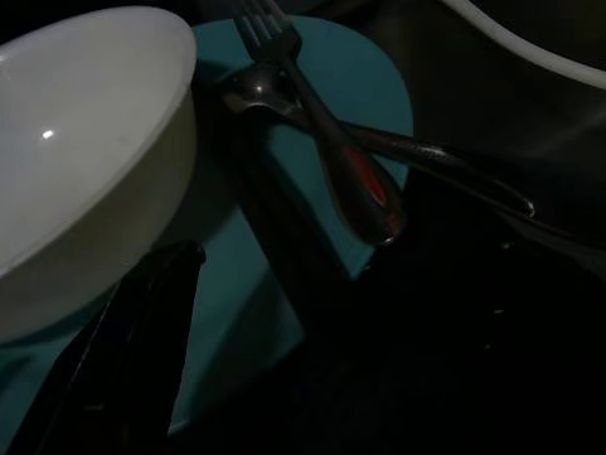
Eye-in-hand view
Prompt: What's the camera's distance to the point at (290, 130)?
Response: 192 millimeters.

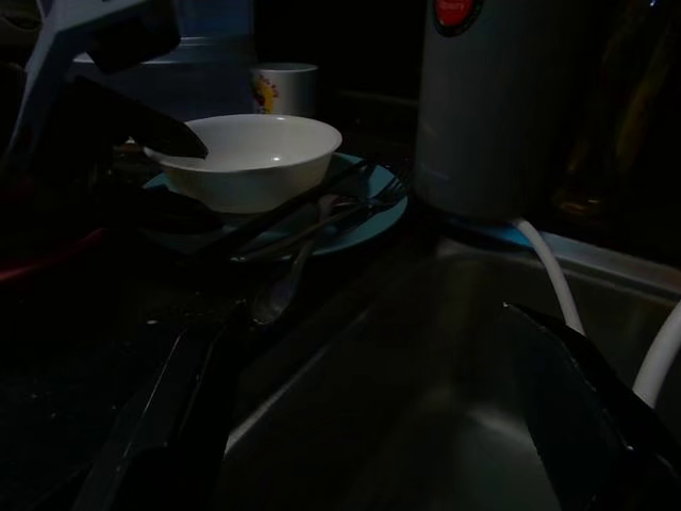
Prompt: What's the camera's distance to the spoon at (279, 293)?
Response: 261 millimeters.

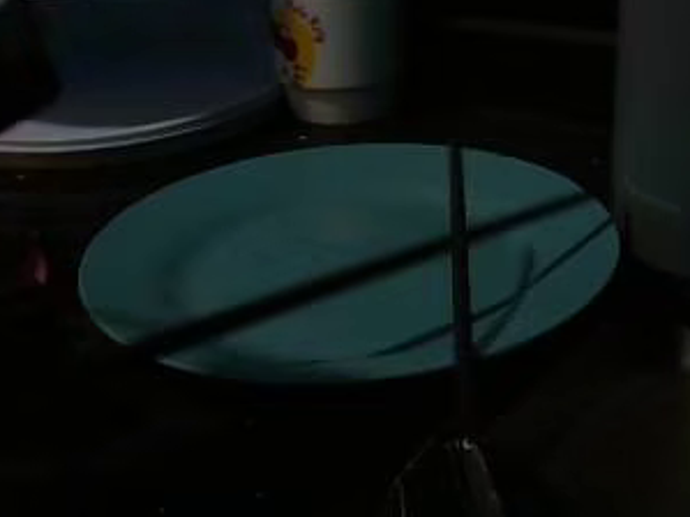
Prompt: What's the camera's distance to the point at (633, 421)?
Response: 368 millimeters.

